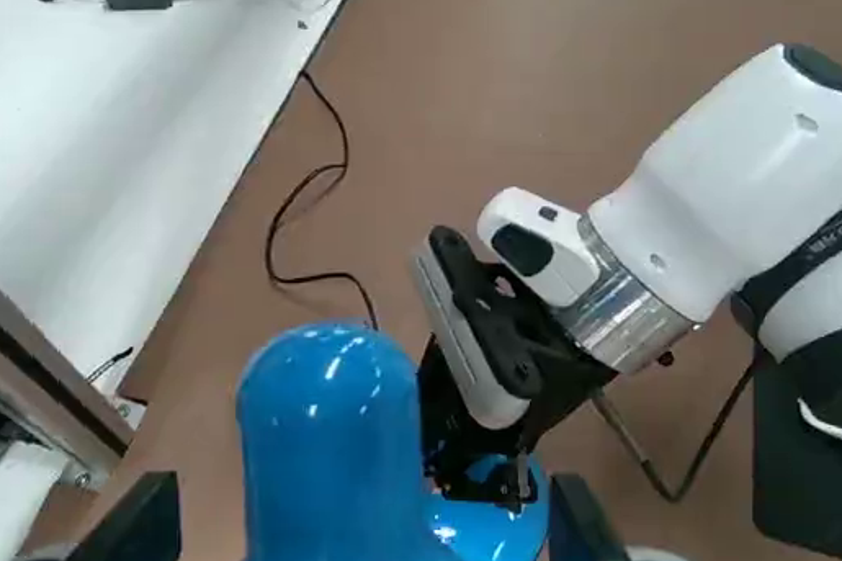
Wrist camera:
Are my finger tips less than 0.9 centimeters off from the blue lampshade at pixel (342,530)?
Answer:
no
